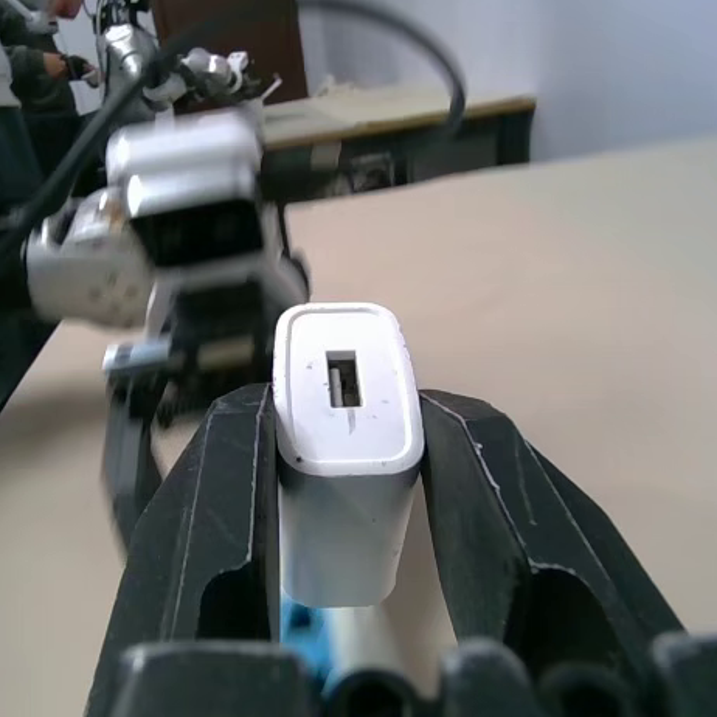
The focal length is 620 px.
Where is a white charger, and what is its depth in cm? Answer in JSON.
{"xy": [345, 439], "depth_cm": 8.8}
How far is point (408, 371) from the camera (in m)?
0.098
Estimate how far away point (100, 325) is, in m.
0.296
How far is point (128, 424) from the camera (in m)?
0.190
